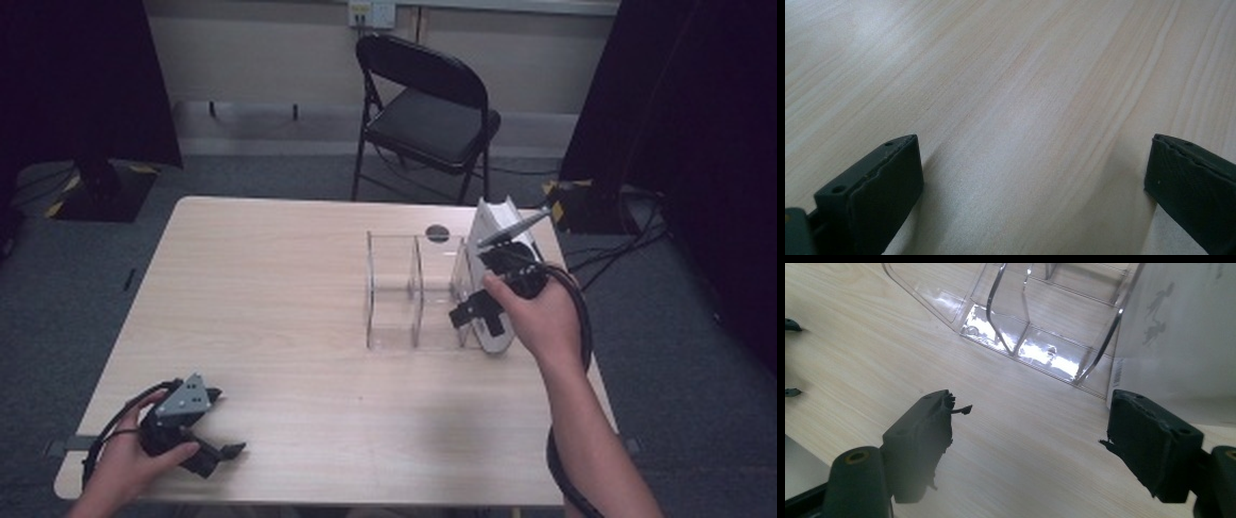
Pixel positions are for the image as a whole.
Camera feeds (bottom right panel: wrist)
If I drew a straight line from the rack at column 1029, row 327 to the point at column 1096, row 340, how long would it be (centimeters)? 7.8 cm
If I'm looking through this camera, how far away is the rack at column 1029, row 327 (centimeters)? It's 27.4 cm away.
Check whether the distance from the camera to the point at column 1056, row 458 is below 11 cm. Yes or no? No.
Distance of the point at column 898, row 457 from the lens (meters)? It's about 0.066 m away.
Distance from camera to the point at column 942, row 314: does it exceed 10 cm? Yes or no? Yes.
